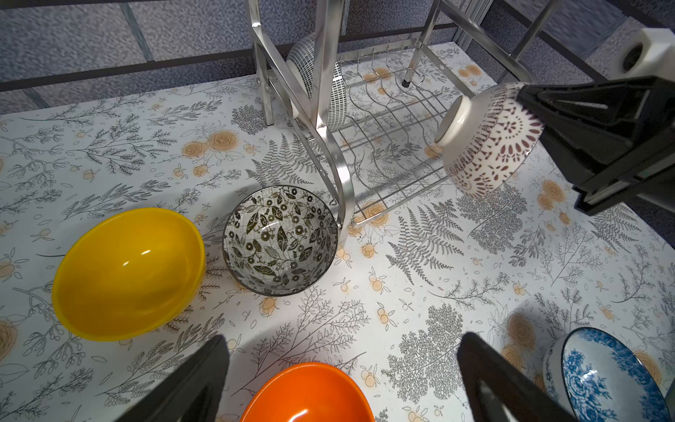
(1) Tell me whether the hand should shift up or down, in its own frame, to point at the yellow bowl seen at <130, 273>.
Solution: down
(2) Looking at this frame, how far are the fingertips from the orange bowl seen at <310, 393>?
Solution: 167 mm
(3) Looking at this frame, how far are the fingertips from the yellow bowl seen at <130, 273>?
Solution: 261 mm
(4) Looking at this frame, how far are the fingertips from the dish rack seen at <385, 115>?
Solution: 440 mm
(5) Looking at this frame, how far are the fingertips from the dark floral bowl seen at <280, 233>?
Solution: 218 mm
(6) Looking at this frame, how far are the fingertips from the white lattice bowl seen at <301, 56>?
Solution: 282 mm
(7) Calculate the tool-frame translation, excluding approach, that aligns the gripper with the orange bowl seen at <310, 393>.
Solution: 28 mm left and 153 mm down
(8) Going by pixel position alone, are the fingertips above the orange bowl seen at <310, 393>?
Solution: yes
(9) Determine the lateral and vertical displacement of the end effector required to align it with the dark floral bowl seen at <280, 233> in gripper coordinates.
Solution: 77 mm left and 72 mm down
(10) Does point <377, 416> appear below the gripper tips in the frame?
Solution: yes
